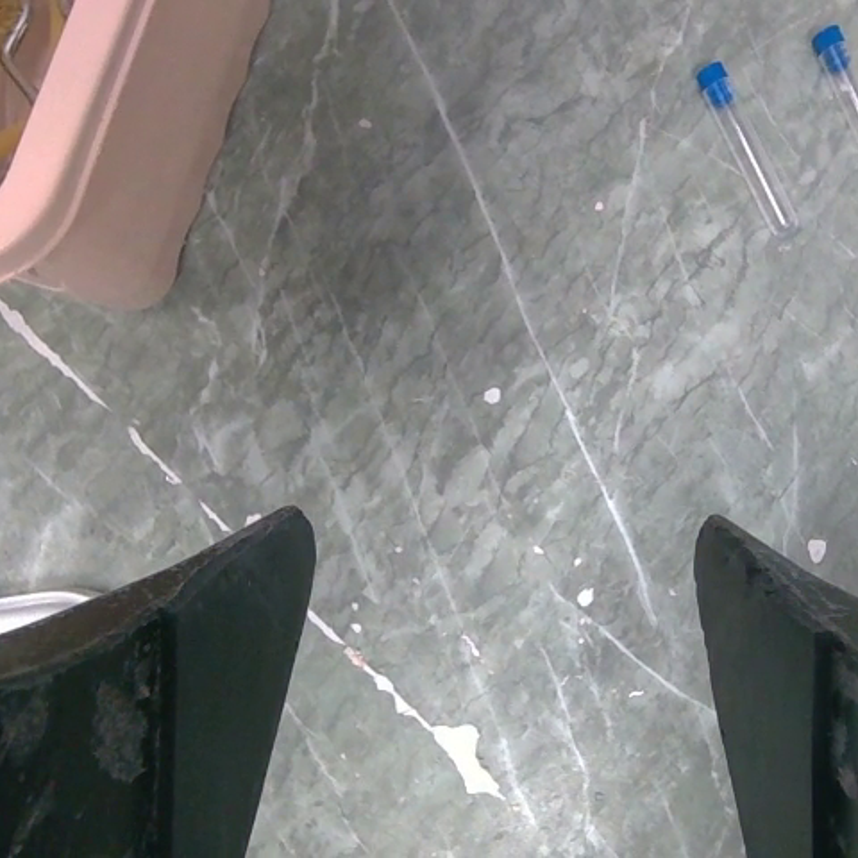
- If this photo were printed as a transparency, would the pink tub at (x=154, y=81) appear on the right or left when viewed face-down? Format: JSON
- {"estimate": "right"}
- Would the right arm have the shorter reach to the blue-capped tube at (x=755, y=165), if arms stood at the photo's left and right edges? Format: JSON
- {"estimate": "yes"}
